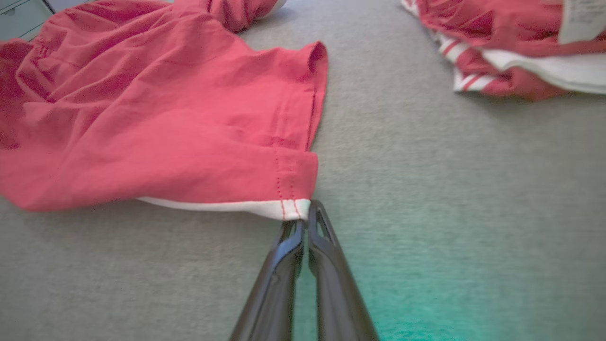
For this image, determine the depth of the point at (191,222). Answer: The point at (191,222) sits about 11.8 centimeters away.
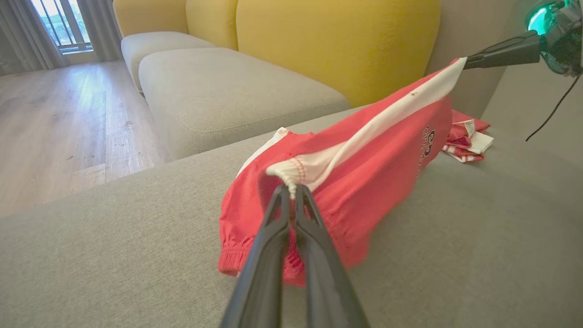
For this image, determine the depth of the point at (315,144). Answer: The point at (315,144) sits about 12.6 centimeters away.
